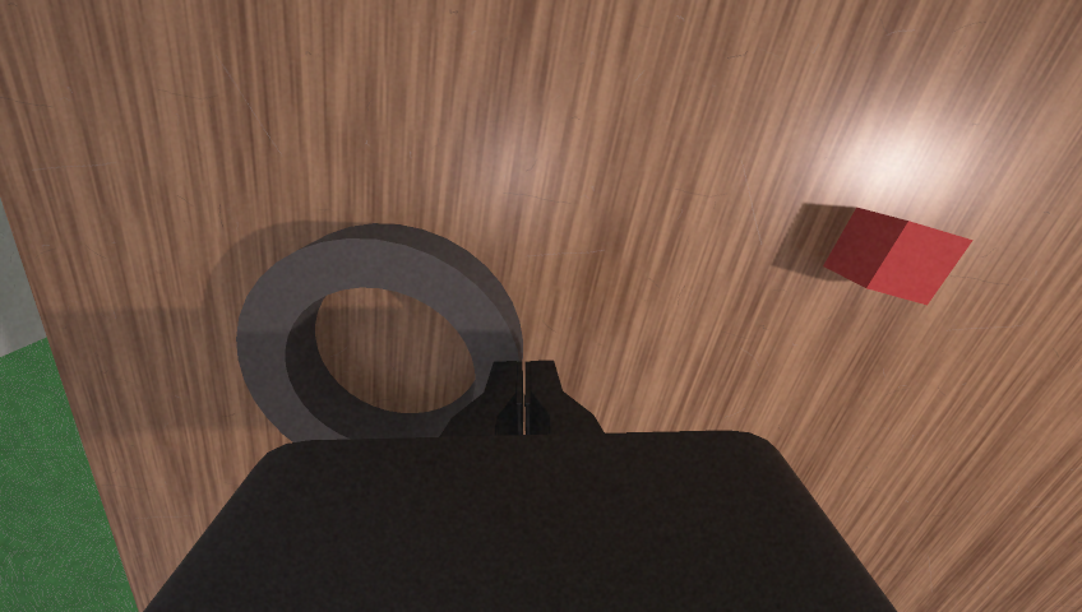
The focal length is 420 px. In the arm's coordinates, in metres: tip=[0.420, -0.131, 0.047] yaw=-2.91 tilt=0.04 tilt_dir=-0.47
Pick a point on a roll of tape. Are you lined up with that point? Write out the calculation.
Roll of tape: at (365, 262)
Where the gripper would land: (526, 349)
Offset right in the image ≈ -0.056 m
Offset up in the image ≈ 0.050 m
Image right, in the arm's axes = (cos(yaw), sin(yaw)) = (cos(-2.91), sin(-2.91)) = (-0.973, -0.230)
Image up, in the arm's axes = (-sin(yaw), cos(yaw)) = (0.230, -0.973)
Move = offset right × image right + offset up × image up = -0.056 × (-0.973, -0.230) + 0.050 × (0.230, -0.973) = (0.066, -0.036) m
Goal = tip + move = (0.420, -0.131) + (0.066, -0.036) = (0.486, -0.167) m
Distance to move = √(0.066² + (-0.036)²) = 0.075 m
Lined up (within 0.02 m)? 0.075 ≥ 0.02, so no
